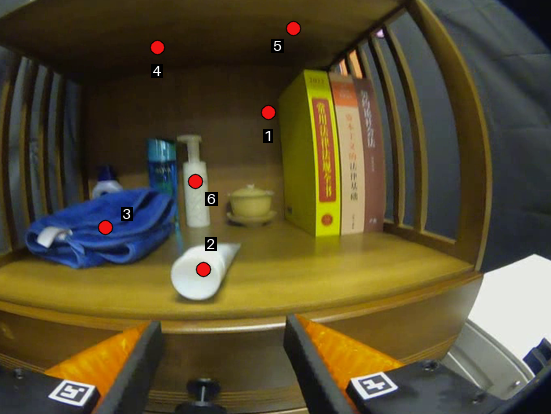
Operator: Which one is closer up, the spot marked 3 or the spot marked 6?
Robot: the spot marked 3
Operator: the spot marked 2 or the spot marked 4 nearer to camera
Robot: the spot marked 2
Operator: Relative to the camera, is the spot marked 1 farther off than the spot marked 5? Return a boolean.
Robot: true
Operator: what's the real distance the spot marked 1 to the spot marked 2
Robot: 42.2cm
